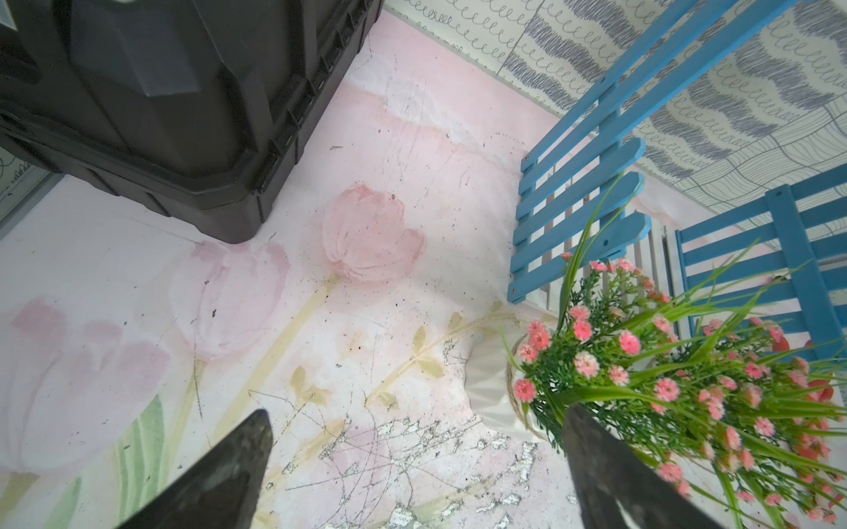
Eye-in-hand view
Which side would I find the white pot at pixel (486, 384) on relative to my fingers, left or right? Right.
how far is the pink plant at pixel (631, 346) off the gripper centerline, left or right? (Unit: cm) Right 10 centimeters.
Along the direction of approach, how far does the white pot lie ahead of the tips? (Unit: cm) 12 centimeters.
